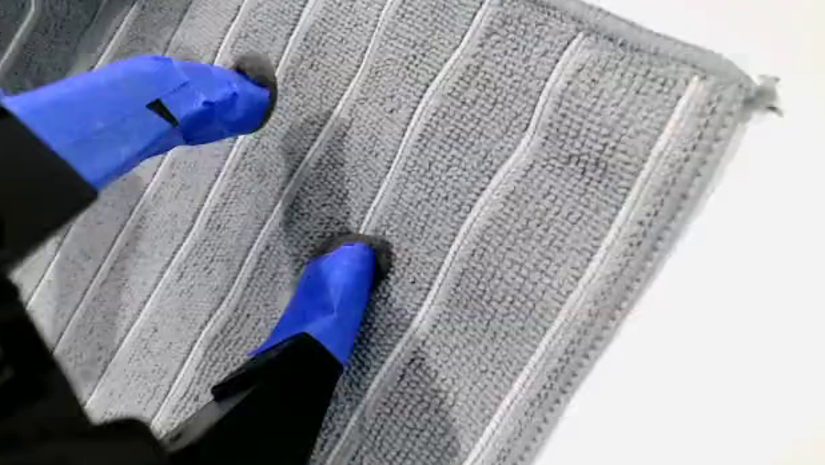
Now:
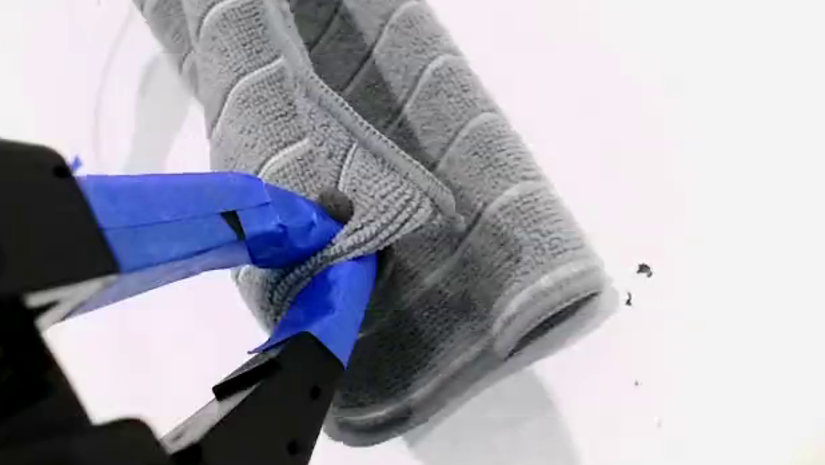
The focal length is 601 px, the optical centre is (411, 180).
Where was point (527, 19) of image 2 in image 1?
out of view
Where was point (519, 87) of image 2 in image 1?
out of view
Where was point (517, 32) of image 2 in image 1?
out of view
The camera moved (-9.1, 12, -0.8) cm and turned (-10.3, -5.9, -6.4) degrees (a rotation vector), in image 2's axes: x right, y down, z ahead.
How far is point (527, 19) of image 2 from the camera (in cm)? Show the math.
Match in image 1: out of view, so can't triangulate
Depth ≈ 16.5 cm
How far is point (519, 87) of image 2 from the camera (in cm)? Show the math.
Match in image 1: out of view, so can't triangulate
Depth ≈ 16.6 cm
